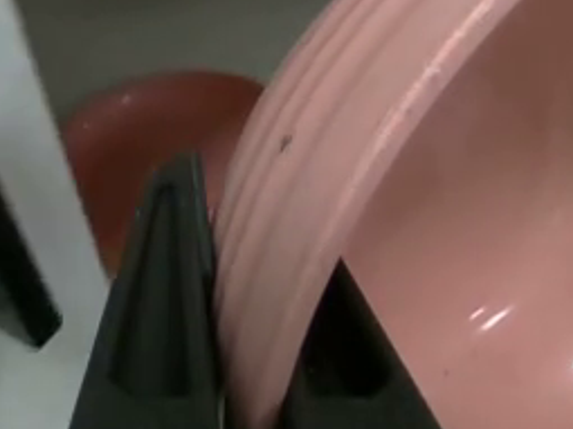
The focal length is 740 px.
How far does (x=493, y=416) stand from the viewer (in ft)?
0.581

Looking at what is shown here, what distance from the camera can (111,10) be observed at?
618 mm

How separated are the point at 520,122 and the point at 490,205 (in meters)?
0.019

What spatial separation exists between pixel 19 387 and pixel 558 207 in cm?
14.6

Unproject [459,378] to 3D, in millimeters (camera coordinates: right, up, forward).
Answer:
(39, -38, 177)

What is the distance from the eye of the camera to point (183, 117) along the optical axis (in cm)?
48.4

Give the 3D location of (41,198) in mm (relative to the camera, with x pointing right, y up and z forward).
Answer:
(-62, 4, 179)

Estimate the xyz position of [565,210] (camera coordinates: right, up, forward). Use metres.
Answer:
(0.062, 0.001, 0.177)

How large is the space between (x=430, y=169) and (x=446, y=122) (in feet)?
0.034

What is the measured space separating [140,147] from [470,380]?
0.329 m

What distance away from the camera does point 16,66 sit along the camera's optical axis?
0.516ft

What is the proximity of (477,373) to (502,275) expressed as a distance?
0.078 ft

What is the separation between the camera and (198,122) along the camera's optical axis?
19.07 inches

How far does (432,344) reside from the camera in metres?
0.173

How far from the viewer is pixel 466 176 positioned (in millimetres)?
165

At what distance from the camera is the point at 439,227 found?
0.167m

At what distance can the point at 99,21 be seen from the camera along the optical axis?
60.5cm
